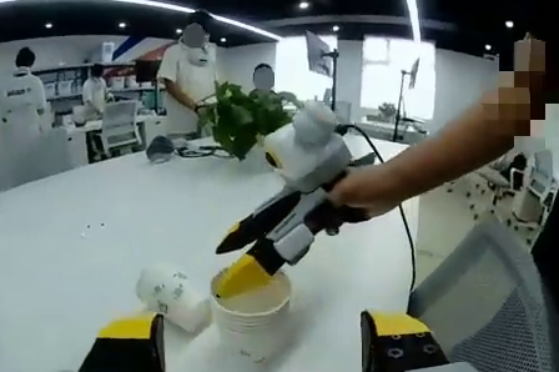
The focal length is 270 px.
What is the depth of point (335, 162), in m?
0.244
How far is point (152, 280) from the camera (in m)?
0.288
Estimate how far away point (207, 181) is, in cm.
82.4
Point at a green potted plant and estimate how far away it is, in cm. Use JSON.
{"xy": [238, 117], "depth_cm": 79.5}
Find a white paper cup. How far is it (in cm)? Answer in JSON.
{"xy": [164, 288], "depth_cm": 28.1}
